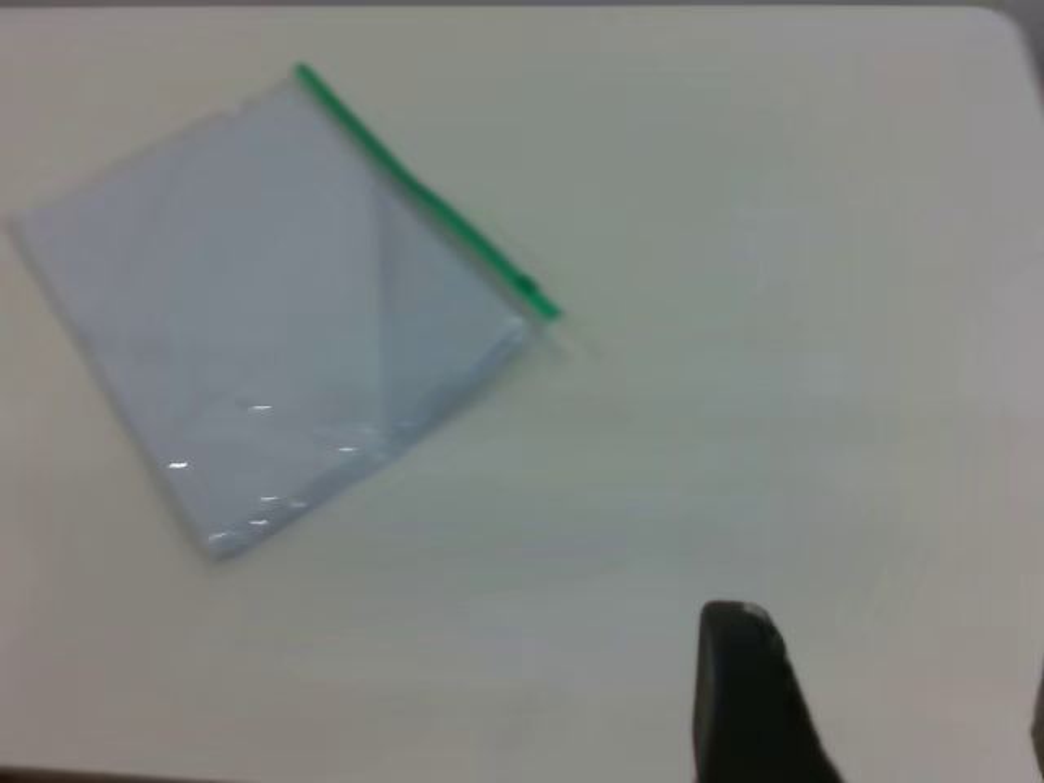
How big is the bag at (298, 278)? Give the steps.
Actual size ~ 22.9 cm
Edge pixels: (109, 396), (432, 196)
Size in pixels = sqrt((432 - 109)**2 + (396 - 196)**2) = 380 px
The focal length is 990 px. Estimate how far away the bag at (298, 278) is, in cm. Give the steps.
Depth = focal length * actual size / size in pixels = 990 * 22.9 / 380 = 59.7 cm
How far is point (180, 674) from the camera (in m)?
0.493
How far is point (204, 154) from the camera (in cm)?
67.4
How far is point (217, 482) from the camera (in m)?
0.546
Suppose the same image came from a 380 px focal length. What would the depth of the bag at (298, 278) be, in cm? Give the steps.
Depth = focal length * actual size / size in pixels = 380 * 22.9 / 380 = 22.9 cm
